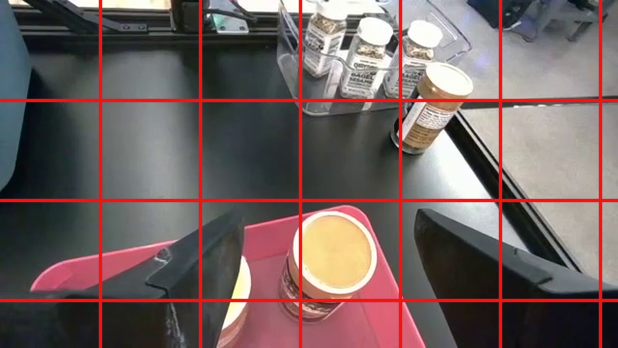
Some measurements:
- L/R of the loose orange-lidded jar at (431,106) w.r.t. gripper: Right.
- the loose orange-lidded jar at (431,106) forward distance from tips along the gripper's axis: 280 millimetres.
